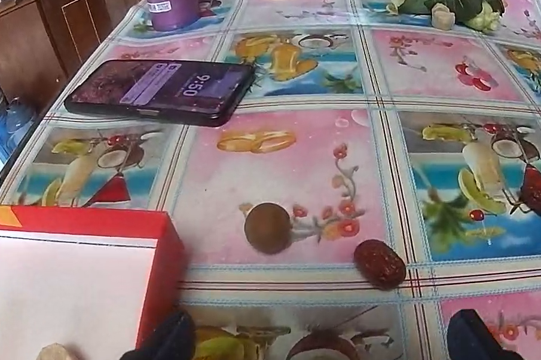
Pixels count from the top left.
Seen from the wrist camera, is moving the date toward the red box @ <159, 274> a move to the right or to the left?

left

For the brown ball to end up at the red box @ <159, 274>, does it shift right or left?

left

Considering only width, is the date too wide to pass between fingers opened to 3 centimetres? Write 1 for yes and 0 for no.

0

